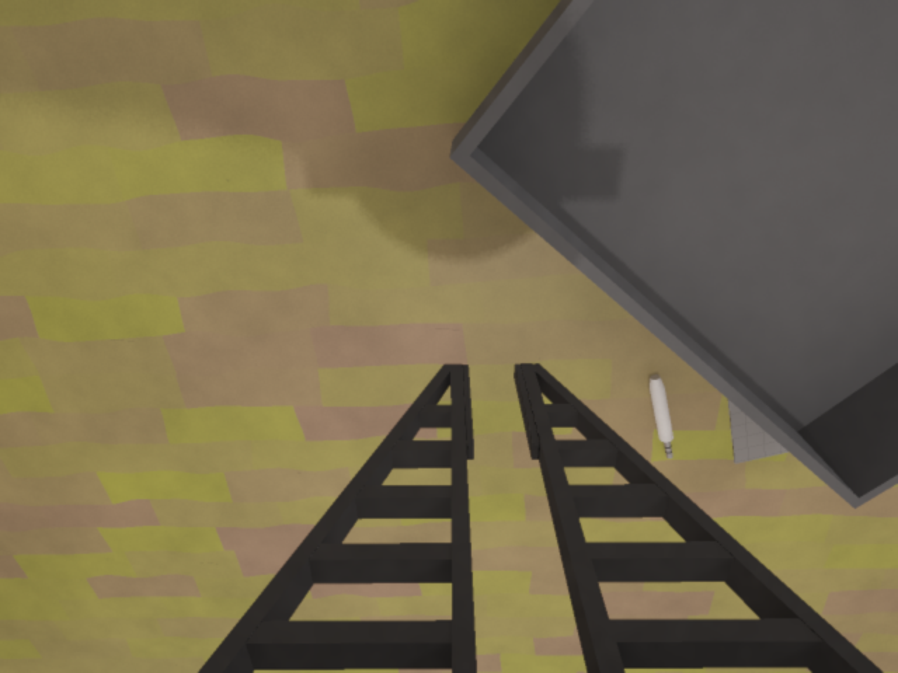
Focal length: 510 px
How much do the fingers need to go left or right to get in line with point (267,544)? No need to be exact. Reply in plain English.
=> The lateral move that lines the hand up with point (267,544) is 0.13 m to the left.
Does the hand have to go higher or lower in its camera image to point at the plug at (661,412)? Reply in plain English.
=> Judging by the wrist camera, the tool tip reaches alignment with the plug at (661,412) by moving down.
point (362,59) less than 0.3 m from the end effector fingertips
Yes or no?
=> Yes.
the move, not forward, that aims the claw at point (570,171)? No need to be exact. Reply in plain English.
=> In its own frame, the gripper should go toward point (570,171) by 0.04 m to the right and 0.03 m up.
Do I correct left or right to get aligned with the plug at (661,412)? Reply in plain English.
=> In the photo, the plug at (661,412) is found to the right of the gripper.
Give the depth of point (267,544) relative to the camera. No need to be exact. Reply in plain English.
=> From where the picture was taken, point (267,544) is about 0.32 m away.
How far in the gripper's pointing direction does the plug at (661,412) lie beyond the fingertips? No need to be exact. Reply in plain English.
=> Along where the gripper points, the separation between its tips and the plug at (661,412) is 0.10 m.
